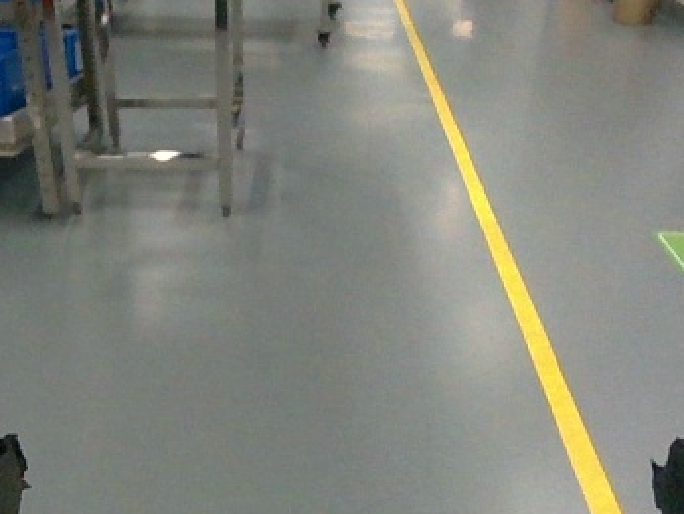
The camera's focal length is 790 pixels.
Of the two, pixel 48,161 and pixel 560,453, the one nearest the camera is pixel 560,453.
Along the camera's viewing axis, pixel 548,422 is 1.68 m out.
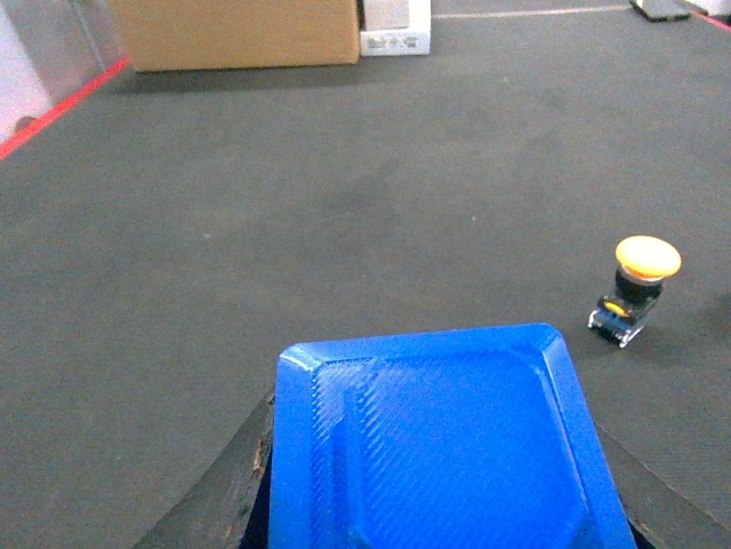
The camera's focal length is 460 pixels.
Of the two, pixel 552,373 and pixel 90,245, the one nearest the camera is pixel 552,373.
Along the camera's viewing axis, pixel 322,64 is 0.91 m out.
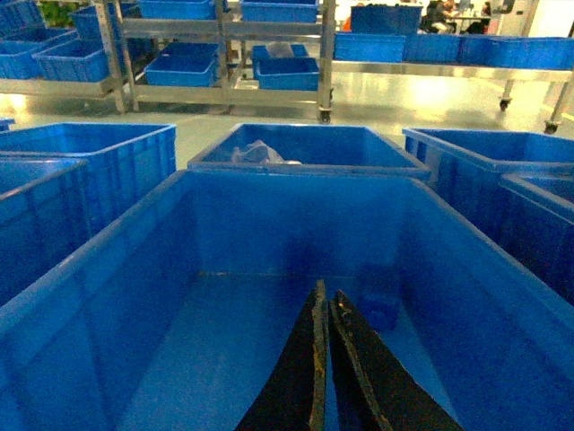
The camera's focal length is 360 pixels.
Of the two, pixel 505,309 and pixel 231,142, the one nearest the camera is pixel 505,309.
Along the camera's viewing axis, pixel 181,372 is 0.36 m out.
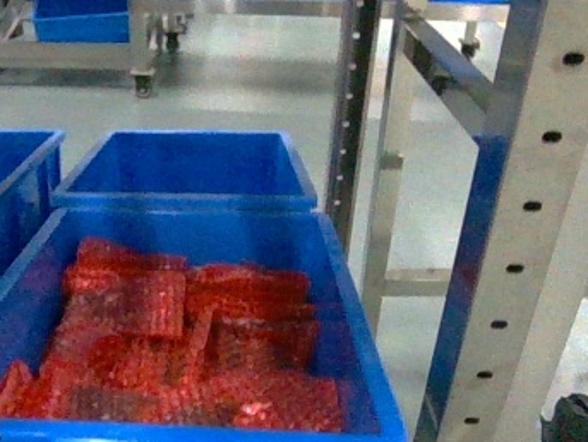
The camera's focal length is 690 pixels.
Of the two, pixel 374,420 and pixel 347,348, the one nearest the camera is pixel 374,420.
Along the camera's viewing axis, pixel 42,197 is 1.15 m out.
